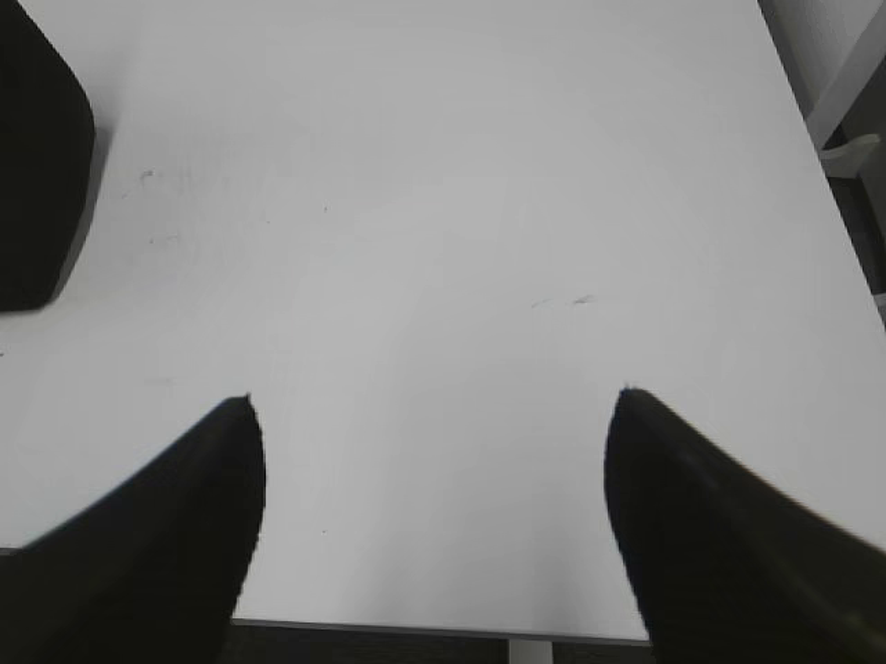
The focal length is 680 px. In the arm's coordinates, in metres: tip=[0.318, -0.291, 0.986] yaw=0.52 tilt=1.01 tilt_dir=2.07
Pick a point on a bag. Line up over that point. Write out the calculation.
Bag: at (40, 166)
Spot straight below the gripper: (422, 647)
Gap right in the image ≈ -0.202 m
Gap up in the image ≈ 0.221 m
Image right, in the arm's axes = (cos(yaw), sin(yaw)) = (cos(0.52), sin(0.52)) = (0.868, 0.497)
Image up, in the arm's axes = (-sin(yaw), cos(yaw)) = (-0.497, 0.868)
Move = gap right × image right + gap up × image up = -0.202 × (0.868, 0.497) + 0.221 × (-0.497, 0.868) = (-0.285, 0.091) m
New position = tip + move = (0.318, -0.291) + (-0.285, 0.091) = (0.033, -0.200) m
Length of the move = √((-0.285)² + 0.091²) = 0.299 m
Lined up before the move (within 0.02 m)? 0.299 ≥ 0.02, so no
